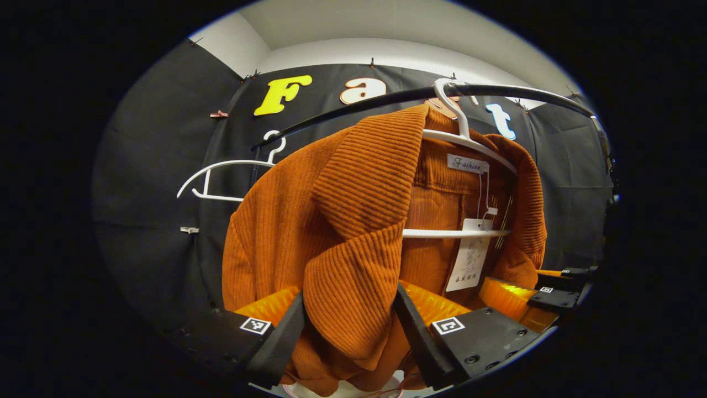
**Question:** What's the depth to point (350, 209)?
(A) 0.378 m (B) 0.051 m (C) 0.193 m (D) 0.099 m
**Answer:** D

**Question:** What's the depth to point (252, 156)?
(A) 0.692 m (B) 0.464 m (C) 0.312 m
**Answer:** A

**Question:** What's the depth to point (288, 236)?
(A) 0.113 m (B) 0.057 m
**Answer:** A

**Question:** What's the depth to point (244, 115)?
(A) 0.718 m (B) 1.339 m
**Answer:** A

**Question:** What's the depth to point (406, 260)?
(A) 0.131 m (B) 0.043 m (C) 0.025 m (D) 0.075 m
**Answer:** A

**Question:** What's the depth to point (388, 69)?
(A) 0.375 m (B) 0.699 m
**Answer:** B

